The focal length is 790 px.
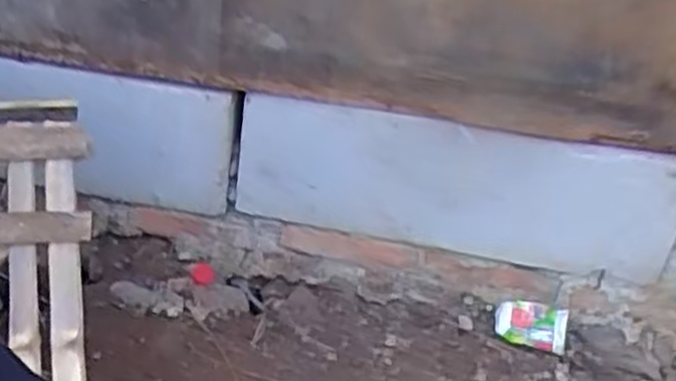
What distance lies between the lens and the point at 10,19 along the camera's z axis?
3.363 feet

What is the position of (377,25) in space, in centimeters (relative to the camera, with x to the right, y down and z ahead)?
(5.0, -20.9, 100.7)

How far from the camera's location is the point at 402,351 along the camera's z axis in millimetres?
1084

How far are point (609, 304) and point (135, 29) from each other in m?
0.758

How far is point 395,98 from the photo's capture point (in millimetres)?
1053

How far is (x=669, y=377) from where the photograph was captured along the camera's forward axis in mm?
1091

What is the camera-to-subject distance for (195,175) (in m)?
1.143

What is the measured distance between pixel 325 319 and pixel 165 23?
459 mm

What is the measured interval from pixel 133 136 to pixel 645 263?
2.416 ft

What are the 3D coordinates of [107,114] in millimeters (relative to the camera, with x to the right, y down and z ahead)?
(-319, -106, 1097)

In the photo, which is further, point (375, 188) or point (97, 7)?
point (375, 188)

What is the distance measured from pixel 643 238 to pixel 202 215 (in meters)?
0.626

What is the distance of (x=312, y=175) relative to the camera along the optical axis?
3.672 ft

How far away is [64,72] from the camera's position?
106.4 cm

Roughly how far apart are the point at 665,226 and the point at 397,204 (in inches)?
14.26

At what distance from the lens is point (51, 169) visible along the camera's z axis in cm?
89.5

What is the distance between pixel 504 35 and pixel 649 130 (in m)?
0.218

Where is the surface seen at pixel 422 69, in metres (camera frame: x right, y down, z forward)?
(0.110, -0.157, 1.036)

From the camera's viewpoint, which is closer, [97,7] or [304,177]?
[97,7]

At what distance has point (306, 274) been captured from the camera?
1174 millimetres
